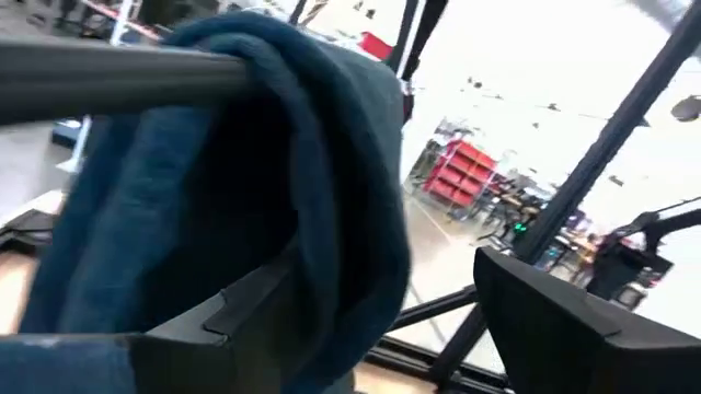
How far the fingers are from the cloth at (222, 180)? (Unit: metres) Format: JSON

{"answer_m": 0.054}

